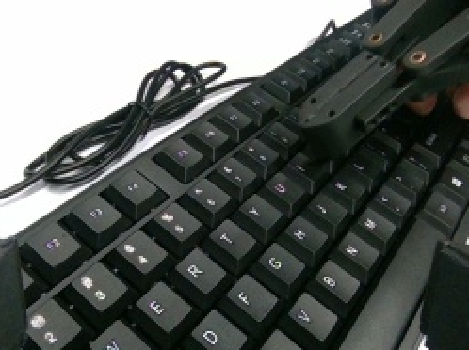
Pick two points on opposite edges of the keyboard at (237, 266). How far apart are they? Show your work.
Physical span ≈ 13.1 cm
Edges: (80, 194), (414, 348)
Span in the image = sqrt((414 - 80)^2 + (348 - 194)^2) = 368 px
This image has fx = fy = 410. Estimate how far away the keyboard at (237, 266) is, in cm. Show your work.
Depth = focal length * physical span / span in the image = 410 * 13.1 / 368 = 14.6 cm
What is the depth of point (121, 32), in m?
0.268
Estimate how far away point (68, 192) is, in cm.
17.8
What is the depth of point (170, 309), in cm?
12.9
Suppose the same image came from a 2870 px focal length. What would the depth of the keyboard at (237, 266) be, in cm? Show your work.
Depth = focal length * physical span / span in the image = 2870 * 13.1 / 368 = 102.2 cm
